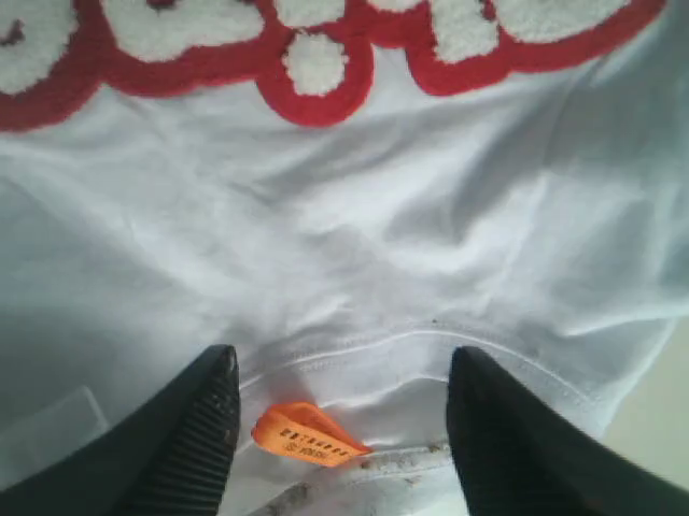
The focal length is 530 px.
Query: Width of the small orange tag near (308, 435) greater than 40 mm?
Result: nope
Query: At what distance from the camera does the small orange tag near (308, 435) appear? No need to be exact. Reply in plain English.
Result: 171 mm or so.
